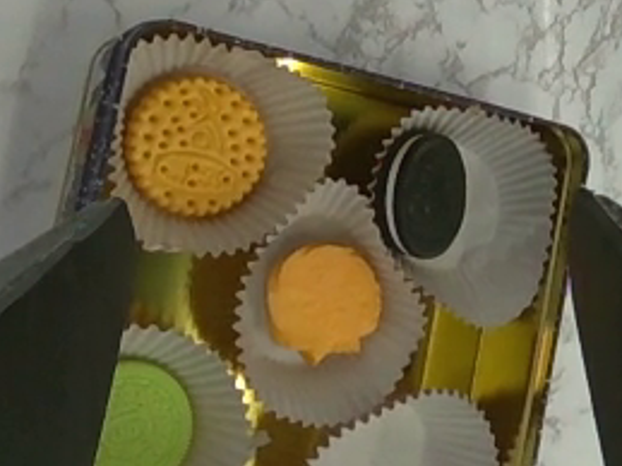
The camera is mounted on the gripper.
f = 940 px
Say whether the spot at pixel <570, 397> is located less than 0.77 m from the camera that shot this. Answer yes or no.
yes
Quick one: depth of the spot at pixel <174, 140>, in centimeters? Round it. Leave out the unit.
31
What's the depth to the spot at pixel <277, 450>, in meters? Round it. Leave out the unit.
0.33
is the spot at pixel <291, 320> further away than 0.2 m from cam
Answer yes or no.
yes
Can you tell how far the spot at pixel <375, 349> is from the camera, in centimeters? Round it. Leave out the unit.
34
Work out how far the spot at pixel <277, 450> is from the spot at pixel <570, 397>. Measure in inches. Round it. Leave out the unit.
6
